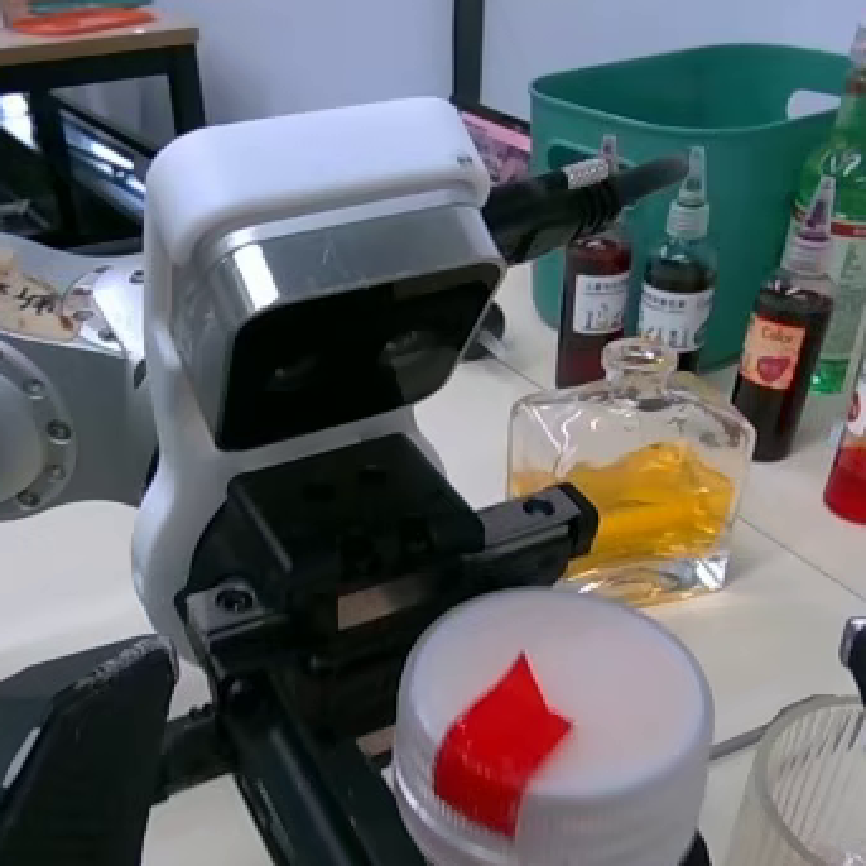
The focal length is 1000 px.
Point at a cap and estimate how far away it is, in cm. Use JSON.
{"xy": [599, 826], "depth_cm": 11.1}
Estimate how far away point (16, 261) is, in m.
0.243
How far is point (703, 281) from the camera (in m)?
0.528
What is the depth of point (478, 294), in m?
0.145
